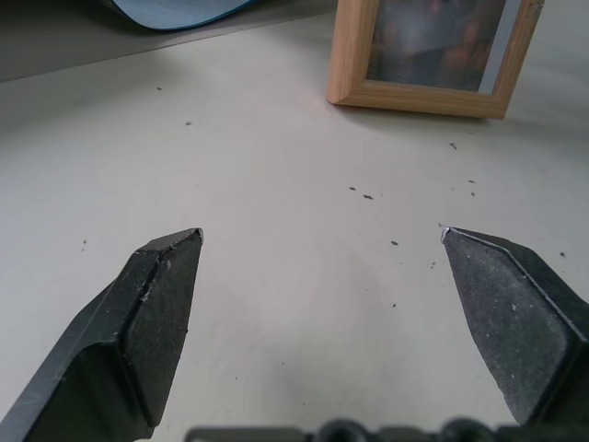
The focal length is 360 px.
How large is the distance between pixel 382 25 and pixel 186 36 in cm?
16.4

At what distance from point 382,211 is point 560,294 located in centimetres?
12.6

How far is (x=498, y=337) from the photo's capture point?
0.256ft

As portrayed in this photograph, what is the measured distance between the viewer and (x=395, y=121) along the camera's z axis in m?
0.258

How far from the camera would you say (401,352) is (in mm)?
138

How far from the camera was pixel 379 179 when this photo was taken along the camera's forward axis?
0.211m

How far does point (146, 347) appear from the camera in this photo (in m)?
0.068

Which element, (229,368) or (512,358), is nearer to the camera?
(512,358)

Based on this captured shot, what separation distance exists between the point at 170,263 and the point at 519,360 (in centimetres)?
7.4

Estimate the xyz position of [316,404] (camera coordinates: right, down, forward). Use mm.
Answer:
(7, 62, 123)

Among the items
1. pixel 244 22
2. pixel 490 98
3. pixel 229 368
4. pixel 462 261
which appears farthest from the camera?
pixel 244 22

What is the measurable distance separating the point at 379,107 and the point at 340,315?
16.1 centimetres

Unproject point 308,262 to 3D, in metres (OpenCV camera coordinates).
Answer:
(0.006, 0.018, 0.162)

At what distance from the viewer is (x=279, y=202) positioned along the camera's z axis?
0.611ft

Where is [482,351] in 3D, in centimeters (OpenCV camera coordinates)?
(4.4, 3.0, 8.4)

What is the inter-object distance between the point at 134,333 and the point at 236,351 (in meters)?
0.071

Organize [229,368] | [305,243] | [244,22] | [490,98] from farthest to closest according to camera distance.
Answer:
[244,22] → [490,98] → [305,243] → [229,368]

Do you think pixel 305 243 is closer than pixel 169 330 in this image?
No

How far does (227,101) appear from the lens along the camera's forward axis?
244mm

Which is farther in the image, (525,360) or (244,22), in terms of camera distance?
(244,22)

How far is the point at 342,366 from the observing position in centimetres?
13.3

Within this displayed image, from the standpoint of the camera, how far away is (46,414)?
0.053m
